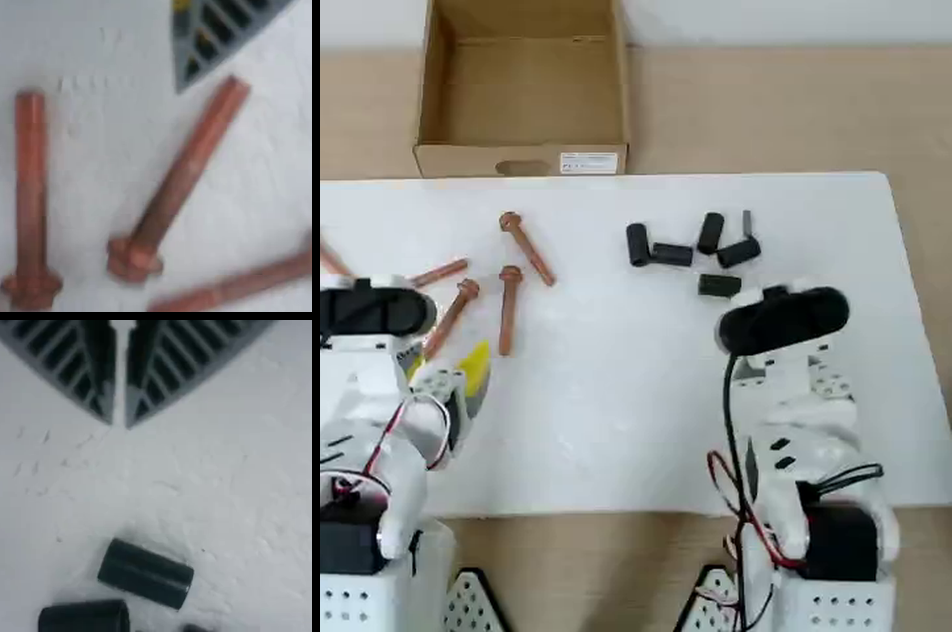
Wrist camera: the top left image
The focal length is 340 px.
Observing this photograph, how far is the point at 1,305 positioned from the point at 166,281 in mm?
89

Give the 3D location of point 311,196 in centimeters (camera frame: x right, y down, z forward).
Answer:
(8.3, 2.2, 18.0)

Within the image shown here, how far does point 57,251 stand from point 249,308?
10.6 centimetres

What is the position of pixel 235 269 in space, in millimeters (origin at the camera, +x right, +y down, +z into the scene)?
(42, 60, 178)

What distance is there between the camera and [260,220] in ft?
0.59

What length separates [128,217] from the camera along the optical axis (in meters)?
0.18

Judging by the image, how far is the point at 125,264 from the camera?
0.566 feet

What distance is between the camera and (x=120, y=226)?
7.20 inches

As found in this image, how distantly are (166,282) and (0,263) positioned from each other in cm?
9.0

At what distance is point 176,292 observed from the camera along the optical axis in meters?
0.18

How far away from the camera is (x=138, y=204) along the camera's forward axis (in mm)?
183

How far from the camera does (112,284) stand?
0.18m

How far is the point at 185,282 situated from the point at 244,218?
4.6cm

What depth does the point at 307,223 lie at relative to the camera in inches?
7.07

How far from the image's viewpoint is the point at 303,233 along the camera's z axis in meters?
0.18

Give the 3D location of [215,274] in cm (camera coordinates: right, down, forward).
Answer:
(3.2, 6.3, 17.9)
